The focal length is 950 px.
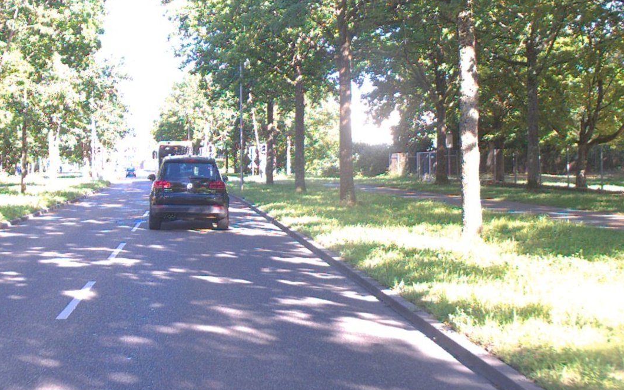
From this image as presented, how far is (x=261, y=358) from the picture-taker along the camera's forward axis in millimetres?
7494

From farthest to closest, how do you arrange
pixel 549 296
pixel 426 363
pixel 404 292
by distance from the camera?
pixel 404 292 → pixel 549 296 → pixel 426 363

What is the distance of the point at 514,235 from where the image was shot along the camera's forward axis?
17603mm

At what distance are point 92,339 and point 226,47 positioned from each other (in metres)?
29.6

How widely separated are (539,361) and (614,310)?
2.10 meters

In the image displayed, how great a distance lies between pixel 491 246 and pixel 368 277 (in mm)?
3750

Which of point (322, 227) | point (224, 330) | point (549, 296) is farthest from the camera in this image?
point (322, 227)

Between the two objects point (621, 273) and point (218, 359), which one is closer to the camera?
point (218, 359)

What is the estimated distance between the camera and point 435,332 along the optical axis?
8.91m

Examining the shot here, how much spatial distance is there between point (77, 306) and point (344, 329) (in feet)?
9.65

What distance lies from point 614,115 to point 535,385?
106 feet

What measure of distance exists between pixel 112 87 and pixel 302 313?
49.2 m

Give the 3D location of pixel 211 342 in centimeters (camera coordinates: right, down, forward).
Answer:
(-86, 119, 806)

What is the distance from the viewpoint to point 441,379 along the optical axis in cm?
694

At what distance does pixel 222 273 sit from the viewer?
13.2 meters

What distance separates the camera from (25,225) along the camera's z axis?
24.6 meters

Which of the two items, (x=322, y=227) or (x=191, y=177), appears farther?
(x=191, y=177)

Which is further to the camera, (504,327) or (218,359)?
(504,327)

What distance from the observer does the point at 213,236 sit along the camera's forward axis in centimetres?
1969

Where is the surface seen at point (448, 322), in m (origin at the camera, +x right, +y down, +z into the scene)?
(1.25, 1.11, 8.90)

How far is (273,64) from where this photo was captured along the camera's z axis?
41201 mm

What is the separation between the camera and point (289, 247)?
17.4 meters

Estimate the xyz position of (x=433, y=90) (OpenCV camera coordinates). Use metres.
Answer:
(5.86, -4.86, 46.66)
